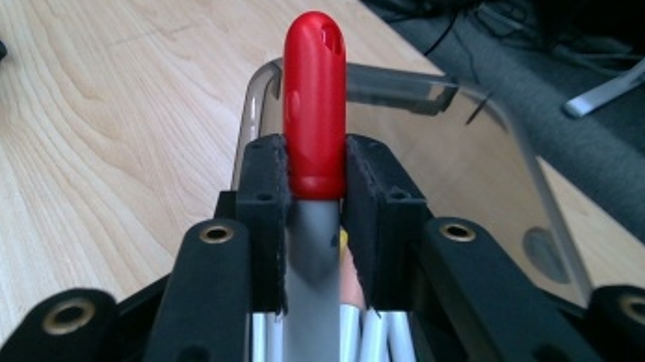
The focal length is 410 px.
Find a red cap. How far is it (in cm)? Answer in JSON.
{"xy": [315, 51], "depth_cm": 10.9}
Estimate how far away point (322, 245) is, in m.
0.098
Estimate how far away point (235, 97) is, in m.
0.393
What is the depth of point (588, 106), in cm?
145.7
